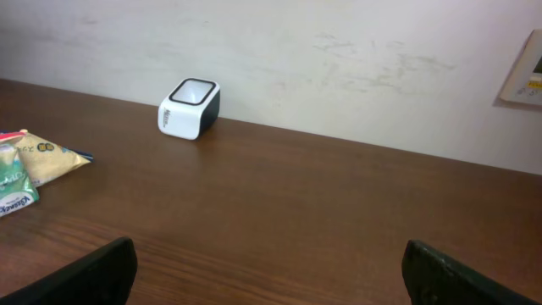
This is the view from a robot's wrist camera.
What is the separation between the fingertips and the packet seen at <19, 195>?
378 millimetres.
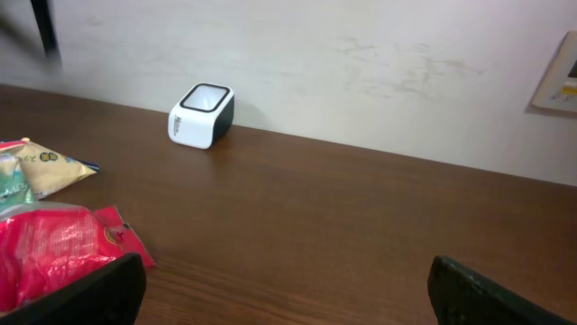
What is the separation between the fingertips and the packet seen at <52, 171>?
403 millimetres.
